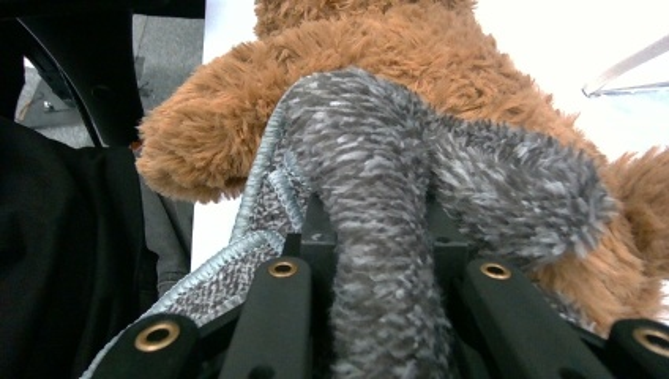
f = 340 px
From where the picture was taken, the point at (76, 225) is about 26 centimetres away.
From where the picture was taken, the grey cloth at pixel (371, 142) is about 8 centimetres away.
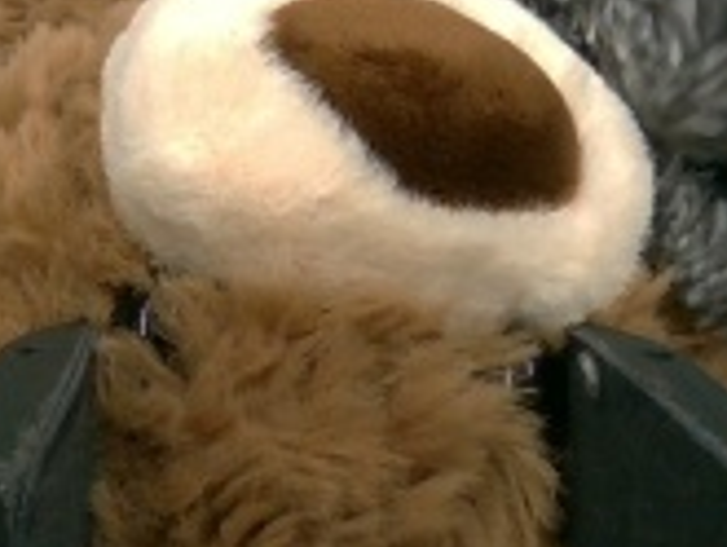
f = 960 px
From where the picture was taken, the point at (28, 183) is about 9 centimetres away.
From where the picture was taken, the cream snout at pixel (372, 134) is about 8 centimetres away.
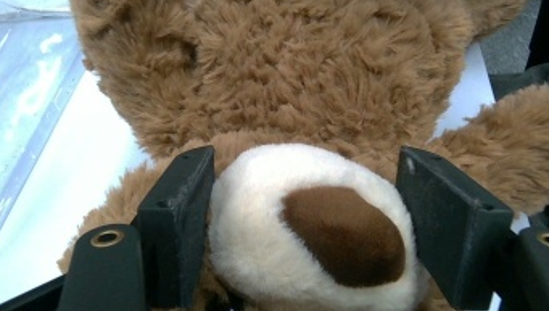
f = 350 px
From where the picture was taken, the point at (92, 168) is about 24 centimetres away.
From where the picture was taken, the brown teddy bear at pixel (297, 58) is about 15 centimetres away.
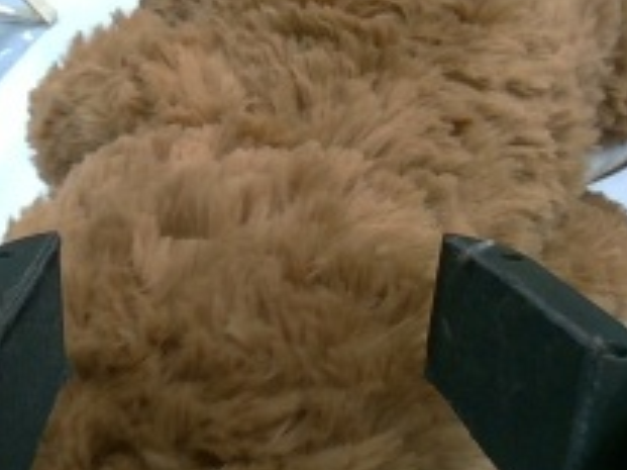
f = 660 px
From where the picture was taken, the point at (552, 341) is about 8 centimetres away.
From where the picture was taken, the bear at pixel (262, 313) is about 11 centimetres away.
